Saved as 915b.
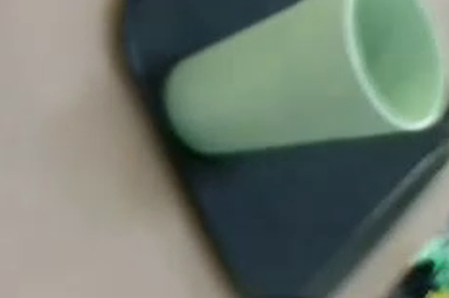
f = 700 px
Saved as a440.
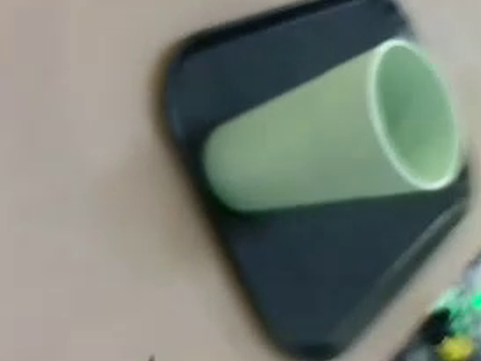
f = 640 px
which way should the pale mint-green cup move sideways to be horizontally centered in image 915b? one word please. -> left
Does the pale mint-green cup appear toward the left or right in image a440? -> right
